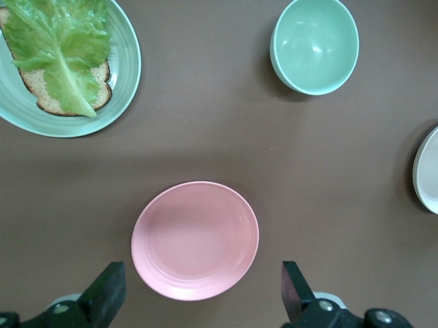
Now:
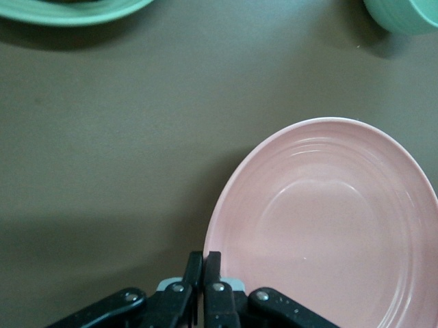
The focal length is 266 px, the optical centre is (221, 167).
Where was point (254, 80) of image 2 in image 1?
[192, 134]
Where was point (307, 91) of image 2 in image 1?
[230, 135]
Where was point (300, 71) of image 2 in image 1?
[226, 123]
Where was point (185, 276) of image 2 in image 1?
on the gripper
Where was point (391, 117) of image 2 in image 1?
[302, 143]
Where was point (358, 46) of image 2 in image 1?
[275, 97]
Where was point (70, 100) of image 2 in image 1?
[92, 159]
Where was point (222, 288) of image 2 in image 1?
on the gripper
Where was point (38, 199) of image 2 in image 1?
[83, 204]
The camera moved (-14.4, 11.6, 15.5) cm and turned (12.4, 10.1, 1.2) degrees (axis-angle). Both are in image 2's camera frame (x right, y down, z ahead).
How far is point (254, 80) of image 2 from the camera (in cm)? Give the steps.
In image 1: (192, 134)
Lens distortion: small
With the camera's turn undone = (192, 134) rotated by (-12.4, -10.1, -1.2) degrees = (143, 193)
Disparity in y = 193 − 80 = 113 px
Pixels from centre = 193 − 167 = 26 px
Depth = (focal length × move down − pixels from centre × move ahead) ÷ disparity = (266 × 11.6 − 26 × 15.5) ÷ 113 = (3085.6 − 403) ÷ 113 = 2682.6 ÷ 113 = 23.7 cm
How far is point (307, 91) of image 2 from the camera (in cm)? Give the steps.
In image 1: (230, 135)
Lens distortion: small
With the camera's turn undone = (230, 135) rotated by (-12.4, -10.1, -1.2) degrees = (183, 193)
Disparity in x = 183 − 307 = -124 px
Pixels from centre = 183 − 221 = -38 px
Depth = (focal length × move right − pixels from centre × move ahead) ÷ disparity = (266 × (-14.4) − (-38) × 15.5) ÷ (-124) = (-3830.4 − (-589)) ÷ (-124) = -3241.4 ÷ (-124) = 26.1 cm
